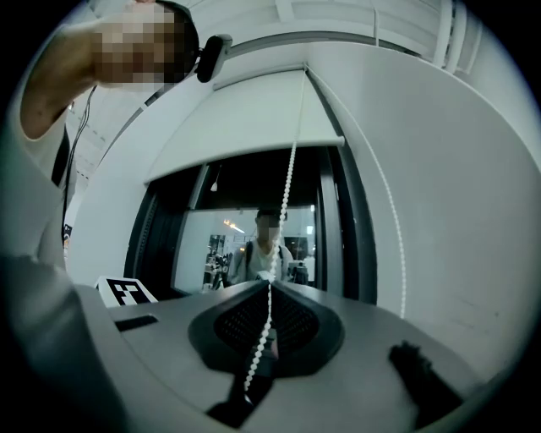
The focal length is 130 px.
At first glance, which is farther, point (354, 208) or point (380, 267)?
point (354, 208)

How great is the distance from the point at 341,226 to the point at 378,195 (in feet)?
0.318

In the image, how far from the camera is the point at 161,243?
453 mm

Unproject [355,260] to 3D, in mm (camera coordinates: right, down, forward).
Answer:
(148, 77, 195)

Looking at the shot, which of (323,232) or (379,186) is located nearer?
(379,186)

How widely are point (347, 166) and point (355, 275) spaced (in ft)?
0.750

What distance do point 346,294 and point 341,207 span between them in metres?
0.181

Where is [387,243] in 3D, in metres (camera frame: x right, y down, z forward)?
(0.176, 0.040, 0.152)

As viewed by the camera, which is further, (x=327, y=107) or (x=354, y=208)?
(x=327, y=107)

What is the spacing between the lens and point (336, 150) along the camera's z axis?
290 millimetres

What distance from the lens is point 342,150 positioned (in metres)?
0.274

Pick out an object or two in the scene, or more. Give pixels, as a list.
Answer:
- window (254, 238)
- bead chain (289, 178)

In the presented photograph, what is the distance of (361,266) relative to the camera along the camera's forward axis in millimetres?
181

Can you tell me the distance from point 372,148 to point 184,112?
0.947 m

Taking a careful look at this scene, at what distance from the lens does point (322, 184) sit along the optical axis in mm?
291

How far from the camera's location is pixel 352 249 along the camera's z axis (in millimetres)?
211

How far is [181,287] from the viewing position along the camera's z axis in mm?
491

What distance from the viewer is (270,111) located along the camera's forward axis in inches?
15.11
